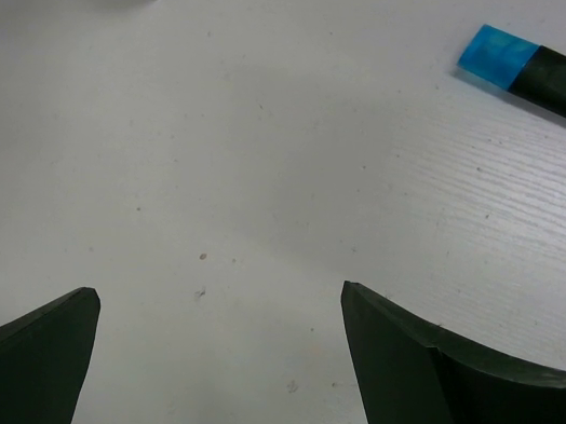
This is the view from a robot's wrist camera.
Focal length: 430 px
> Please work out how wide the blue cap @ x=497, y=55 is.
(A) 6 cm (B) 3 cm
B
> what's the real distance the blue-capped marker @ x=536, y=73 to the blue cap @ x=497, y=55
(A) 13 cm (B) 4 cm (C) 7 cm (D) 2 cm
D
